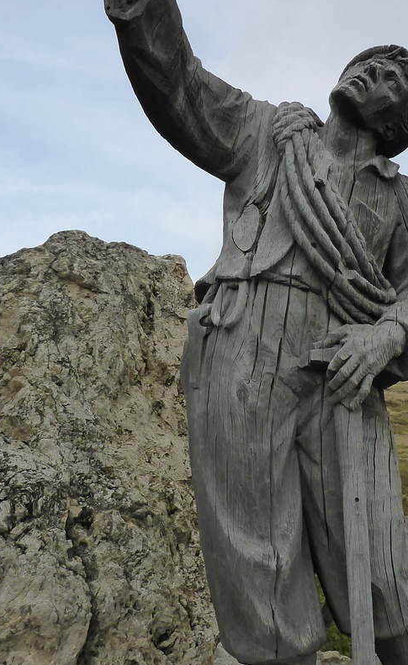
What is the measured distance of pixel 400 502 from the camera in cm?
268

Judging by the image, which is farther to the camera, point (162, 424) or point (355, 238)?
point (162, 424)

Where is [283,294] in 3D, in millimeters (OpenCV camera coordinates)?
(262, -126, 2663)

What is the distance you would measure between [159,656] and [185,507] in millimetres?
755

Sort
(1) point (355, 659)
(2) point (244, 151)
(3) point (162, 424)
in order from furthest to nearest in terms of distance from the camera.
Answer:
(3) point (162, 424) > (2) point (244, 151) > (1) point (355, 659)

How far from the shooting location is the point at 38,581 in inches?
143

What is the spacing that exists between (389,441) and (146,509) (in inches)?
69.6

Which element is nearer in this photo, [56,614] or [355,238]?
[355,238]

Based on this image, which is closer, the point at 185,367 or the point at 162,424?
the point at 185,367

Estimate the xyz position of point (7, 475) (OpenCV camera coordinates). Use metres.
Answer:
(-0.91, 0.66, 3.77)

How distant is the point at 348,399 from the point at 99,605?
186cm

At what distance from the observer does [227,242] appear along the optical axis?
2.83 metres

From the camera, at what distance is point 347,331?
261 centimetres

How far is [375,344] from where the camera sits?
257 cm

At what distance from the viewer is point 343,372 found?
99.4 inches

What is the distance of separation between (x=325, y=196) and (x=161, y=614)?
2346 millimetres

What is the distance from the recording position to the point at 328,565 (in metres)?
2.65

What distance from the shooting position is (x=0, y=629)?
138 inches

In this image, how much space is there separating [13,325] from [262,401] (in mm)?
2041

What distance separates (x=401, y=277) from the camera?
287 cm

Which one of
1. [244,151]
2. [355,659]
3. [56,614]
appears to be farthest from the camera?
[56,614]

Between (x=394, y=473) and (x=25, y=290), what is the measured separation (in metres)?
2.43

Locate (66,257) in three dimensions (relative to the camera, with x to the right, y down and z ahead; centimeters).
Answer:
(-78, -42, 453)
